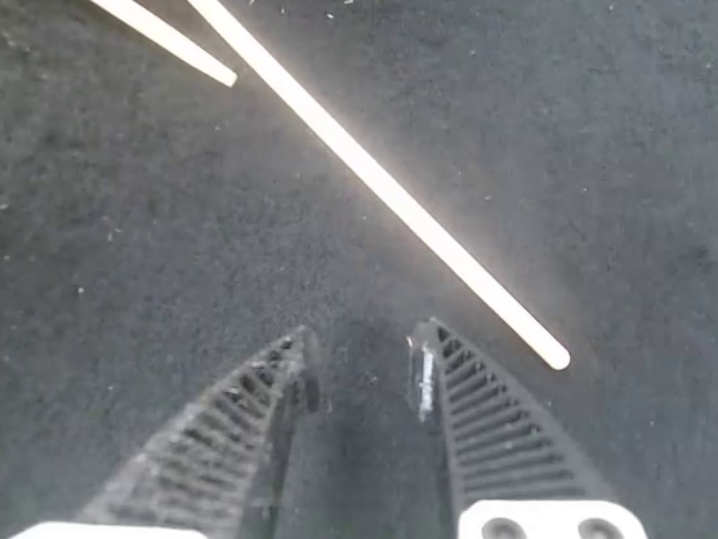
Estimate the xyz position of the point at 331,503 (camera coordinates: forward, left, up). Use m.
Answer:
(0.141, 0.007, -0.056)

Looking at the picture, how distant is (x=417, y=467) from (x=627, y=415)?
6.0cm

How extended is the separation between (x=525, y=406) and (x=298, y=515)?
0.066 meters

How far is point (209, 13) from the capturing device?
16.2cm

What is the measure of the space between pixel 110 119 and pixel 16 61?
28 mm

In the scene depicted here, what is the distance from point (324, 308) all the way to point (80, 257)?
0.199ft

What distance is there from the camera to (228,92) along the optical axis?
0.159m

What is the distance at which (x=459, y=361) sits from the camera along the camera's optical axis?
121 millimetres

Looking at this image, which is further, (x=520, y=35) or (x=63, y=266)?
(x=520, y=35)

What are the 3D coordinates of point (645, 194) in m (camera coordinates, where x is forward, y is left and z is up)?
(0.173, -0.085, 0.022)

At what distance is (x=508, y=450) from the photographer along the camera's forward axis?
0.097 m

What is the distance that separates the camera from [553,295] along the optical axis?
0.162 m

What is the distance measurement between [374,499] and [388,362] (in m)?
0.033

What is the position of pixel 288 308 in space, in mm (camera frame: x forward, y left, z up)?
(150, 18, -10)

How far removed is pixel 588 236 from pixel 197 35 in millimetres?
123

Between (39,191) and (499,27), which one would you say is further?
(499,27)

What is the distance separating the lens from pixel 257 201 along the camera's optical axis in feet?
0.506

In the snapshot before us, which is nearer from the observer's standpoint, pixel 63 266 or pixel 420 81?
pixel 63 266

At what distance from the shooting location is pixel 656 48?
185mm

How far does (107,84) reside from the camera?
154mm

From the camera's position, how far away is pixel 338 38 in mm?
168
